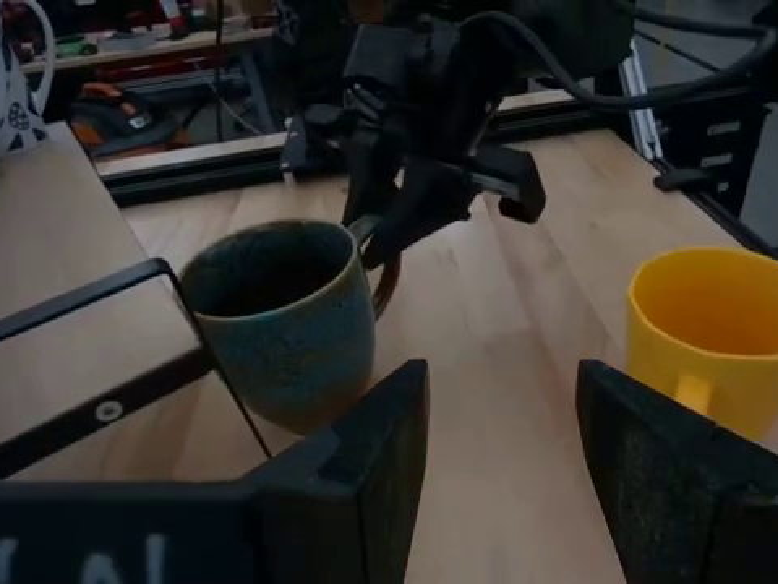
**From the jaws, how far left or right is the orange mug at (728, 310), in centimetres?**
My estimate is 13.7 centimetres right.

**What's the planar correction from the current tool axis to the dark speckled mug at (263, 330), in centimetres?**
It's 10.7 centimetres left and 4.6 centimetres down in the gripper's frame.

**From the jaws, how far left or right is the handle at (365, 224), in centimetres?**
My estimate is 7.5 centimetres left.

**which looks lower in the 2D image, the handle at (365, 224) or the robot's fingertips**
In the 2D image, the robot's fingertips appear lower than the handle at (365, 224).

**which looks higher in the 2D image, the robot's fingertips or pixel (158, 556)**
In the 2D image, the robot's fingertips appear higher than pixel (158, 556).

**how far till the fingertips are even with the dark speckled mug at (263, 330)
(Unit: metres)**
Still 0.135 metres.

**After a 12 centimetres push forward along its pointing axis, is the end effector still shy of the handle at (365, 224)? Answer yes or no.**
Yes

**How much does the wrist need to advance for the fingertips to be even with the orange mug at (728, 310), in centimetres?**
About 17.6 centimetres along the axis.

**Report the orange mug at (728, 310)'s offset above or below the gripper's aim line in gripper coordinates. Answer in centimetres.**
The TCP, moving up or down in the end effector's frame to center on the orange mug at (728, 310), needs to go 5.1 centimetres down.

